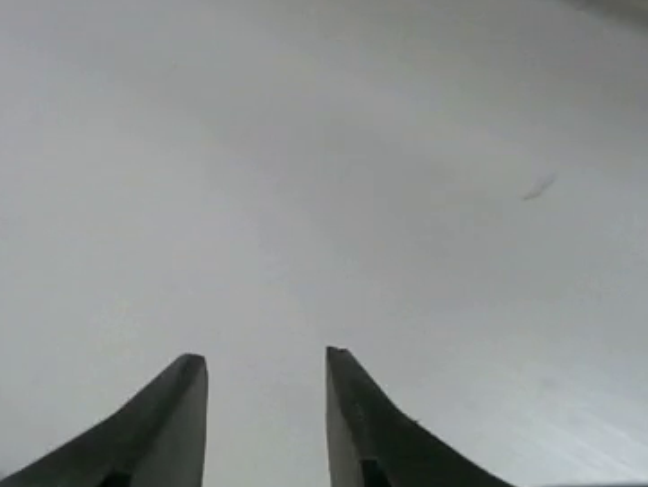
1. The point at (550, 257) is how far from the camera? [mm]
Around 361 mm.
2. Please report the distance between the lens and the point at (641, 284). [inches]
The point at (641, 284) sits about 13.7 in away.
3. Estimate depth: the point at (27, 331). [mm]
Roughly 385 mm.
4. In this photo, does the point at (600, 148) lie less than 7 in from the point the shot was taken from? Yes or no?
No.
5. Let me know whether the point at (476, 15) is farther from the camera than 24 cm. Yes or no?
Yes.
